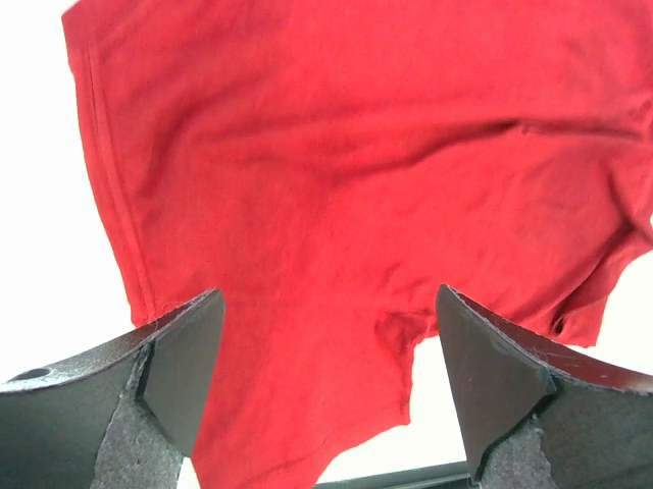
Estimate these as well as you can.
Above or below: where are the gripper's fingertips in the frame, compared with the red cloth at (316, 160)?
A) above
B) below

B

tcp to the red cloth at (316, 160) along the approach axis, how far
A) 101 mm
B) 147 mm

B

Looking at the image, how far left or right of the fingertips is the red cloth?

left by 9 mm

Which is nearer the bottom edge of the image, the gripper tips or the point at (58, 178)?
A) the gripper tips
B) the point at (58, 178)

A

